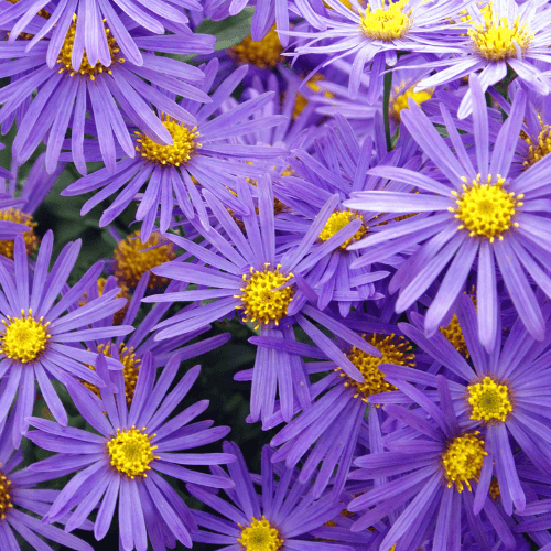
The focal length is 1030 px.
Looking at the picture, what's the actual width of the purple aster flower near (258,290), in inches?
1.7
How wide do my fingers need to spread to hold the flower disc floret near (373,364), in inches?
0.5
